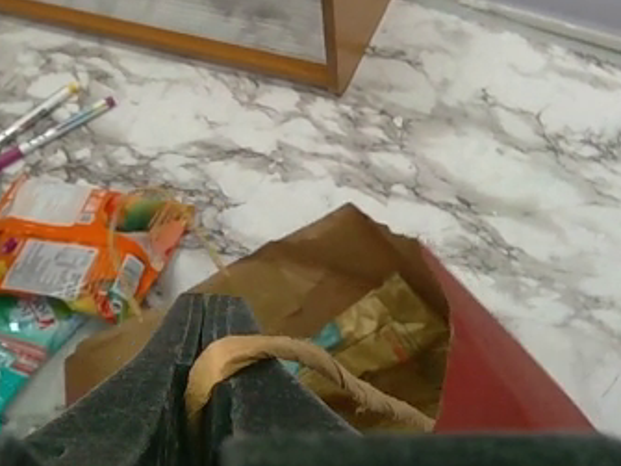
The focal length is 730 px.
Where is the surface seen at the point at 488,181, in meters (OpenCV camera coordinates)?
(0.144, -0.043, 0.612)

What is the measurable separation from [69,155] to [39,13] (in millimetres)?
191

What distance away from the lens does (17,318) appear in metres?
0.534

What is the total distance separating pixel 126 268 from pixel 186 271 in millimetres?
58

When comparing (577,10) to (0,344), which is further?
(577,10)

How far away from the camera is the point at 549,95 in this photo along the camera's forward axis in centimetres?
65.6

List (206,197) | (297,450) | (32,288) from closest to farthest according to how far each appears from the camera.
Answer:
(297,450) → (32,288) → (206,197)

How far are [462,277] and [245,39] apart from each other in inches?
12.86

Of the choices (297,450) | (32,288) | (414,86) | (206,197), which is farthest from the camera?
(414,86)

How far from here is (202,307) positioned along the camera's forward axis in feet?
0.427

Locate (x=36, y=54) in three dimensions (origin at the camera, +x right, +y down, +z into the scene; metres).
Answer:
(-0.287, -0.186, 0.734)

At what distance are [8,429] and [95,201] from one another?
189 mm

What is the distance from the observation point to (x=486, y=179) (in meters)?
0.614

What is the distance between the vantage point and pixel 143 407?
0.278ft

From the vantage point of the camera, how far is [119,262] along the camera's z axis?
21.38 inches

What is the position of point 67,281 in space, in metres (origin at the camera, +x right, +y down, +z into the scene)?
(-0.180, 0.036, 0.527)

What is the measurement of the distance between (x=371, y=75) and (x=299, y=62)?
0.227 feet

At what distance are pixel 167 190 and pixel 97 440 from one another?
0.569 m

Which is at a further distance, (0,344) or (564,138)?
(564,138)

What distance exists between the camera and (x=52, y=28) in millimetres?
754

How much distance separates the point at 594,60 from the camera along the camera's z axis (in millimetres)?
676

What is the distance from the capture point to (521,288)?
1.836 feet
